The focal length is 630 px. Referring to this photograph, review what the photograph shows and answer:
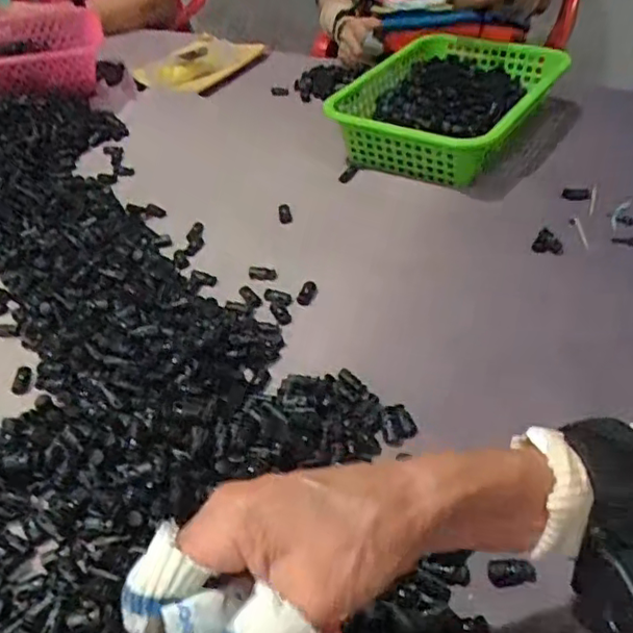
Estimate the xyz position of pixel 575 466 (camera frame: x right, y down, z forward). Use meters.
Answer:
(0.111, 0.064, 0.269)

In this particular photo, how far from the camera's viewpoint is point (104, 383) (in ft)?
1.648

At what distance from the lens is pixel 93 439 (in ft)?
1.542

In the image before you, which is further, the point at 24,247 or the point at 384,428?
the point at 24,247

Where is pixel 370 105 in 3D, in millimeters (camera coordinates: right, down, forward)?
(70, -276, 824)

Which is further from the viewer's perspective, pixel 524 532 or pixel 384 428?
pixel 384 428

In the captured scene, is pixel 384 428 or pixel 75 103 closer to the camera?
pixel 384 428

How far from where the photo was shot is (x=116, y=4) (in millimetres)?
1119

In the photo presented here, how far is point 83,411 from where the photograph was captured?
1.601ft

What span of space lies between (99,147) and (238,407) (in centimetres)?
55.5

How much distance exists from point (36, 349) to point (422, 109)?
544 mm

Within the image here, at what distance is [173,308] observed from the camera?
579 millimetres

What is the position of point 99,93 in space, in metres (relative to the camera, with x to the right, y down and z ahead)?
(-0.341, -0.351, 0.988)

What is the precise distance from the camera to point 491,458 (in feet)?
0.872

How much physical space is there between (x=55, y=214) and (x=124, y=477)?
0.408 metres

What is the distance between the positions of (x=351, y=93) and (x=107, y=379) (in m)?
0.496

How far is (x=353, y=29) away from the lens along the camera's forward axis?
1027 millimetres

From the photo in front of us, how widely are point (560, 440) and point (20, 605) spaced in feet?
1.138

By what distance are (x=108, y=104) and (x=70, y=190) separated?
0.248m

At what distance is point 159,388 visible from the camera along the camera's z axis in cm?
49.6

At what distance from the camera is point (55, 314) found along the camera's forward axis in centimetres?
59.4

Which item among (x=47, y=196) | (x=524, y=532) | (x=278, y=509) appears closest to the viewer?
(x=278, y=509)

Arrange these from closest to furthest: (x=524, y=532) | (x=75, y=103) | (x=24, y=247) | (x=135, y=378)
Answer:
(x=524, y=532) < (x=135, y=378) < (x=24, y=247) < (x=75, y=103)
